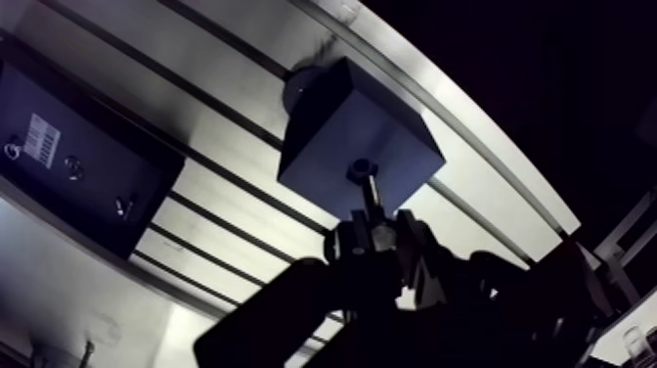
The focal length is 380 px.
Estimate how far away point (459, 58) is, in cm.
115.1
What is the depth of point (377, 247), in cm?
17.0
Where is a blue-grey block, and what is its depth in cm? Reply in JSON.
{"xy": [352, 124], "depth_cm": 20.6}
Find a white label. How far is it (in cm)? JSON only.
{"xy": [42, 141], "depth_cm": 28.1}
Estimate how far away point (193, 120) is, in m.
0.282
